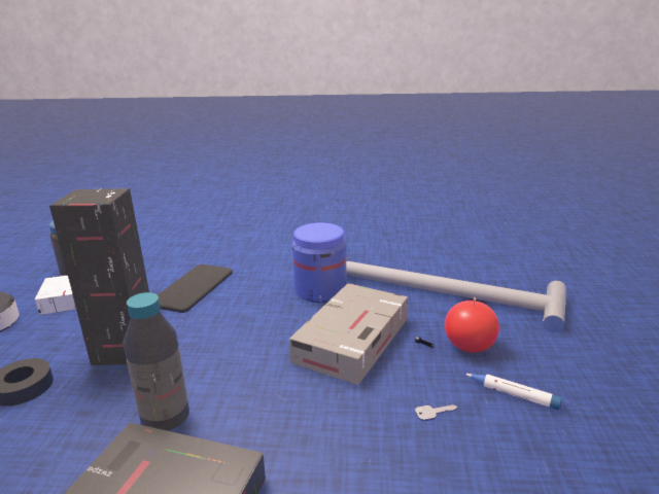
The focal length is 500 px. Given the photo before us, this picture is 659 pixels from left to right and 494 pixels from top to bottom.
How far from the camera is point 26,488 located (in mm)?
471

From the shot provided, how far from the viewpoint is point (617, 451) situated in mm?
495

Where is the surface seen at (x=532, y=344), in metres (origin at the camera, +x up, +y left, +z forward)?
(-0.129, -0.270, 0.664)

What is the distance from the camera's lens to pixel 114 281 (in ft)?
1.95

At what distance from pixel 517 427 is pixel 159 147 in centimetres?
167.5

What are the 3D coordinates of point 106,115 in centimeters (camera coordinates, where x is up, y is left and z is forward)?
(69.2, 117.6, 263.9)

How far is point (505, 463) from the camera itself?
0.48 meters

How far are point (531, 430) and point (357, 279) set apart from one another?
389 millimetres

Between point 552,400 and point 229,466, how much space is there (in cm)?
34.9

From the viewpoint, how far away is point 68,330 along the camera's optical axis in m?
0.72

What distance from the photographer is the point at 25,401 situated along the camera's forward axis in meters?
0.58

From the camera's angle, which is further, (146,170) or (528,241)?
(146,170)

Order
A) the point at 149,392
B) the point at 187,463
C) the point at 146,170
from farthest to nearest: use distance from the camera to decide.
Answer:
1. the point at 146,170
2. the point at 149,392
3. the point at 187,463

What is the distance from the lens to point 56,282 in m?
0.80

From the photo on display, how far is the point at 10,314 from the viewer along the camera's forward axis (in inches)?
28.73

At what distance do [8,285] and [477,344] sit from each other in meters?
0.77

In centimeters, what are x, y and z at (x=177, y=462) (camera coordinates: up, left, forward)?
(-19.5, 13.8, 45.3)

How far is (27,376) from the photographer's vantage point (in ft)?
2.03

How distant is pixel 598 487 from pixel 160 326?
44.1 cm

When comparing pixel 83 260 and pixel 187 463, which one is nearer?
pixel 187 463

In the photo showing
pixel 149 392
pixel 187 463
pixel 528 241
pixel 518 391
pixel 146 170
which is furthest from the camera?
pixel 146 170

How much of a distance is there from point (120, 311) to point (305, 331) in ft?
0.74
